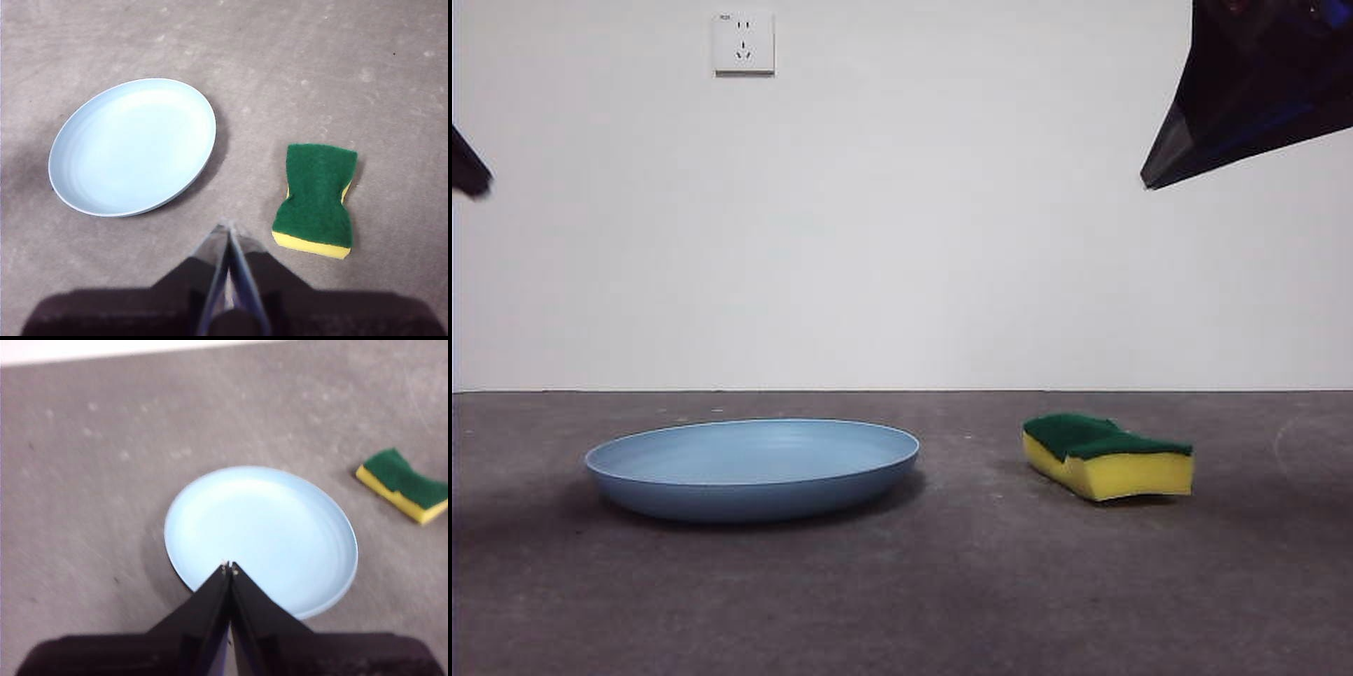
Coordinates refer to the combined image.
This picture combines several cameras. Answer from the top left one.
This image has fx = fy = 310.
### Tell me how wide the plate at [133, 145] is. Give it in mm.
197 mm

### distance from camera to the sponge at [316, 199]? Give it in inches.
11.2 in

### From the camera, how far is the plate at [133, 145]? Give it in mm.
389 mm

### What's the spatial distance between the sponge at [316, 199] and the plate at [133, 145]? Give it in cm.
22.8 cm

